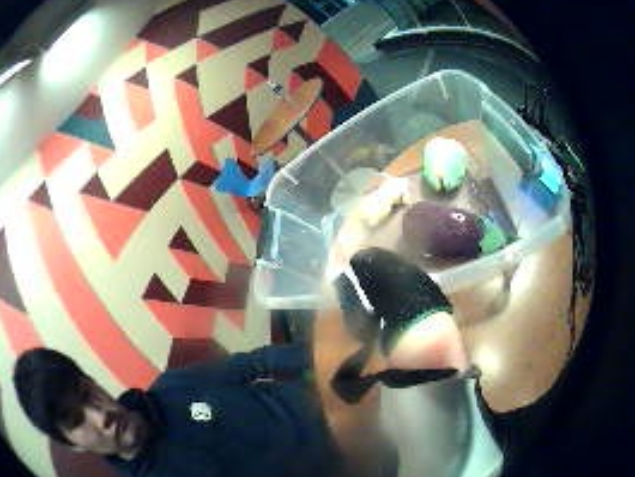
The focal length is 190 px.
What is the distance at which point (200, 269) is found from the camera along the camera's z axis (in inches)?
52.60

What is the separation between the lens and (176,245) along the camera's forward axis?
1221 millimetres

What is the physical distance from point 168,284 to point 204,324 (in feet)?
1.32

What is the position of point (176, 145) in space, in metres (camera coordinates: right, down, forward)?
(-1.351, -0.962, 1.370)

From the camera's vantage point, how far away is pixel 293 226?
40.2 centimetres

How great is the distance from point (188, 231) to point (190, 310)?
2.341 feet

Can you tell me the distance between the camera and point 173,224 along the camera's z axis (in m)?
1.27

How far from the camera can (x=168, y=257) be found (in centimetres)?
112.0

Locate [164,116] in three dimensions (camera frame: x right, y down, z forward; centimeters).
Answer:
(-139.9, -122.2, 117.4)

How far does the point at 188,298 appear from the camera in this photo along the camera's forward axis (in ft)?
3.62

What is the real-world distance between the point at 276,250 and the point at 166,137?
1.91 meters

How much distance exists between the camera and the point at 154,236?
3.507 ft

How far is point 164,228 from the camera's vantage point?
1.17 meters

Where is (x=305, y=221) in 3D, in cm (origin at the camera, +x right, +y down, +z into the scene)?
(-2.7, -4.0, 44.0)

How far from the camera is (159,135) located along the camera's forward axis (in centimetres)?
119.2

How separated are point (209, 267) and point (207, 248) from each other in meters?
0.19

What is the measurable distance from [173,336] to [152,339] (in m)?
0.15
